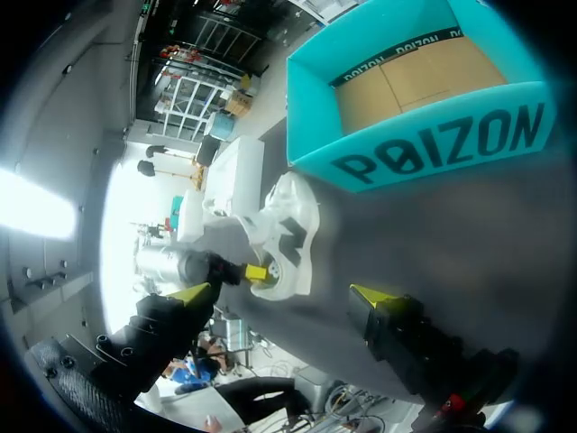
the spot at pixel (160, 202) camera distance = 3.98 metres
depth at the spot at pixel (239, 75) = 2.67 metres
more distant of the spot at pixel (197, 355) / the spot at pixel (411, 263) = the spot at pixel (197, 355)
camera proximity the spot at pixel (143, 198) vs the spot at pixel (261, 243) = the spot at pixel (261, 243)
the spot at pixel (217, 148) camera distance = 1.69 metres
